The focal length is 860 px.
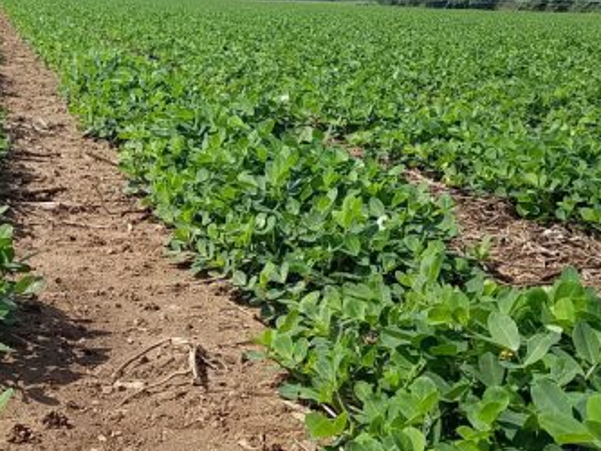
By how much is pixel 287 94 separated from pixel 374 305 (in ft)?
23.0

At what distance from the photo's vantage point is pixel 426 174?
326 inches

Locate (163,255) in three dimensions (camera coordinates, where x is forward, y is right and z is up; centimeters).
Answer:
(524, -84, -18)

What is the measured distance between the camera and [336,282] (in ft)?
13.7

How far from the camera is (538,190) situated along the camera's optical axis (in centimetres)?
691

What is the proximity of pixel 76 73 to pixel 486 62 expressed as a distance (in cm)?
931

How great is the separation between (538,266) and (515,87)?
8.23m

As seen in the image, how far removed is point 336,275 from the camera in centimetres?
408

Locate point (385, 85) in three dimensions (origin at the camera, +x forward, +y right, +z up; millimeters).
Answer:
(11672, 1075, 1842)

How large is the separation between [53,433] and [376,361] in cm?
114

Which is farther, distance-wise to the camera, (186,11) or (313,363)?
(186,11)

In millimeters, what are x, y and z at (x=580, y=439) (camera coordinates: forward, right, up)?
(2040, 595, -465)

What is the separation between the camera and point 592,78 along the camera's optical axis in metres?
15.5

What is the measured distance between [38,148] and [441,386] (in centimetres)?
665

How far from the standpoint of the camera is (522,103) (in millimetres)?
11748

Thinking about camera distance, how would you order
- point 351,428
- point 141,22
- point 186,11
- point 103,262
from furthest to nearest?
point 186,11 → point 141,22 → point 103,262 → point 351,428

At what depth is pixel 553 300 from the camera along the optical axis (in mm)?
2731

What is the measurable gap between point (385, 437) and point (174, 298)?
2.35 m

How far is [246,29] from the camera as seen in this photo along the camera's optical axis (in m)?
26.1

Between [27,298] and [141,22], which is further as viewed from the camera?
[141,22]

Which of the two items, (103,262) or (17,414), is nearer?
(17,414)

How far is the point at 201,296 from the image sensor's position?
4.61m

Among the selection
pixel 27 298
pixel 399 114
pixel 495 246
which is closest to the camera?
pixel 27 298
